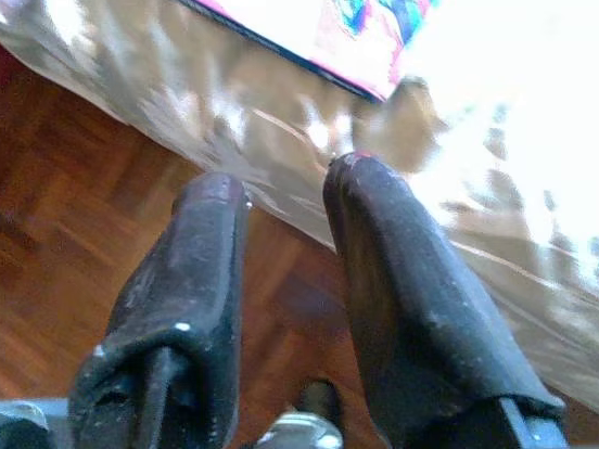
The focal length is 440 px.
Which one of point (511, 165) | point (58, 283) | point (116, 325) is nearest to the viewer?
point (116, 325)

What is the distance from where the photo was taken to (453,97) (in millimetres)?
274

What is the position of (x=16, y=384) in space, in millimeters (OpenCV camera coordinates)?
(-535, 303, 789)

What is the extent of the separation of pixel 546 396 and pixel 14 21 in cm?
41.9

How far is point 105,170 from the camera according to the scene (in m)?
0.809

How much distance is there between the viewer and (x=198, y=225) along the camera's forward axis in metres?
0.067

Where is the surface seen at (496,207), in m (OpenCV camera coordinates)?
(0.123, -0.010, 0.274)

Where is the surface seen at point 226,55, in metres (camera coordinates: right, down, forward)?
(-0.050, -0.114, 0.290)

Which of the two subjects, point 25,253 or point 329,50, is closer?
point 329,50

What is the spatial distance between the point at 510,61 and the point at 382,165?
238 mm

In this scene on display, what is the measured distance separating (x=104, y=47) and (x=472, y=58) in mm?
260

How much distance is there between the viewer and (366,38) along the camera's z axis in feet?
0.887

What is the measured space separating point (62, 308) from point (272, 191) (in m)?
0.642

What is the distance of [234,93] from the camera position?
0.297 metres

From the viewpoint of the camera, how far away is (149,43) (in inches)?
11.96

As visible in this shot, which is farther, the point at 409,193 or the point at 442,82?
the point at 442,82

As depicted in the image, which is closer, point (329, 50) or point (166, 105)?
point (329, 50)

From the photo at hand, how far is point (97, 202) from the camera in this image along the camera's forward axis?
2.646 feet

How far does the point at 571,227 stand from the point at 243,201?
25.4 centimetres

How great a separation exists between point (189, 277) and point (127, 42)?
30.7cm

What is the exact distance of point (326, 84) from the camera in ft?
0.917

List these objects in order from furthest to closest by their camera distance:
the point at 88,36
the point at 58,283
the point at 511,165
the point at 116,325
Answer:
the point at 58,283
the point at 88,36
the point at 511,165
the point at 116,325

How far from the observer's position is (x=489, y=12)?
0.276 m
